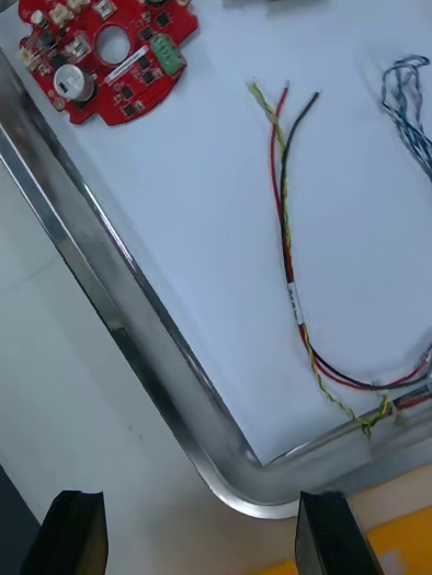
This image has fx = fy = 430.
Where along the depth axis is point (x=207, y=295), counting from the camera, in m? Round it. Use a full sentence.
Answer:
The range from the camera to point (x=207, y=295) is 0.25 meters.
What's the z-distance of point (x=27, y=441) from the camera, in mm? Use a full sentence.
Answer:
Point (x=27, y=441) has a depth from the camera of 283 millimeters.
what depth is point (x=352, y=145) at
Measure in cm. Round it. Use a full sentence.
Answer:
The depth of point (x=352, y=145) is 22 centimeters.
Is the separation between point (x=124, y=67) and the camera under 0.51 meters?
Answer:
Yes
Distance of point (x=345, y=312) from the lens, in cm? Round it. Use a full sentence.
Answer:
The z-distance from the camera to point (x=345, y=312) is 24 centimeters.
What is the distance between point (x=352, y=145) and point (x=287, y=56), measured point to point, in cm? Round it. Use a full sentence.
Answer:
Taking depth into account, point (x=352, y=145) and point (x=287, y=56) are 6 centimeters apart.
